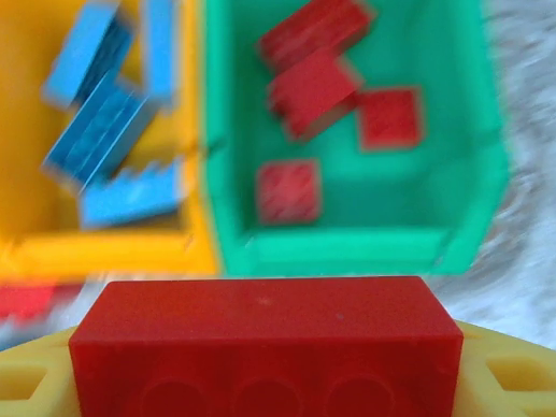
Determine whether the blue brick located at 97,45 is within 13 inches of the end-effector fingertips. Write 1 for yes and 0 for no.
1
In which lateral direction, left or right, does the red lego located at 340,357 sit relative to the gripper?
right
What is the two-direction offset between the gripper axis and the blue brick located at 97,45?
left: 3.7 inches, up: 1.6 inches
